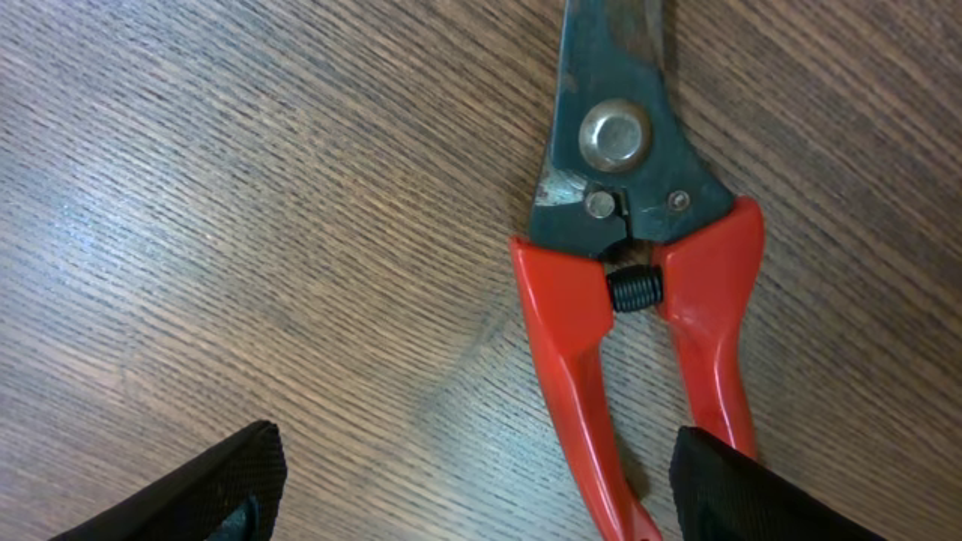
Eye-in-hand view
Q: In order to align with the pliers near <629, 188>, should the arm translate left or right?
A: I'm going with right.
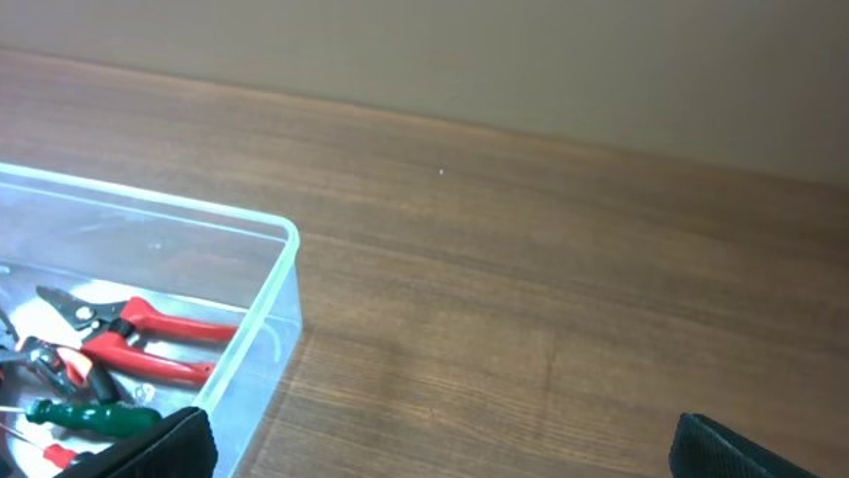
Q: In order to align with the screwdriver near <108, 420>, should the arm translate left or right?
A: I'm going with left.
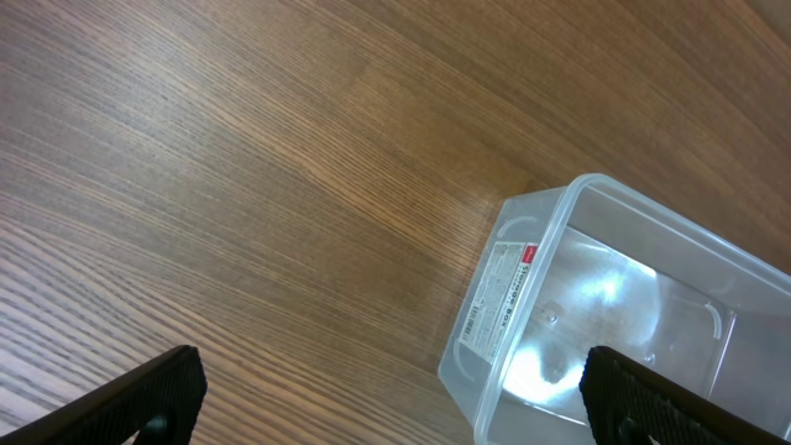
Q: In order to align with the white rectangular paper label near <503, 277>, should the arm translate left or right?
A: I'm going with right.
